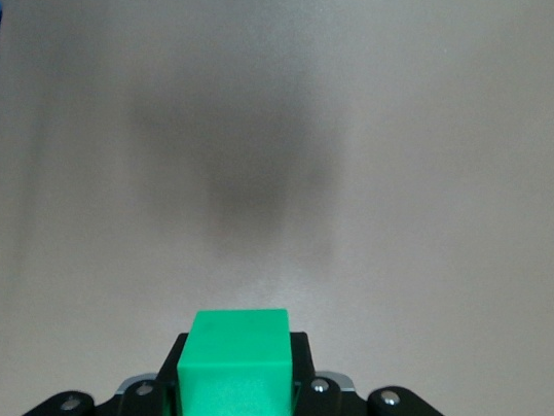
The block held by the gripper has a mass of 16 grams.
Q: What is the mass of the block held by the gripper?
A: The block has a mass of 16 grams.
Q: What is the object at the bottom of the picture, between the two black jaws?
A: It is a plain block with a smooth surface.
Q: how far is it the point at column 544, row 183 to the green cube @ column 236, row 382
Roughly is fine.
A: It's about 26cm.
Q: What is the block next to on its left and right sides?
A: It is between the black jaws of the gripper.
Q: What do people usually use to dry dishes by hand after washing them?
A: A tea towel
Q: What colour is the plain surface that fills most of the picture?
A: Grey
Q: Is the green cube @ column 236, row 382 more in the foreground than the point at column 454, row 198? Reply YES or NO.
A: YES
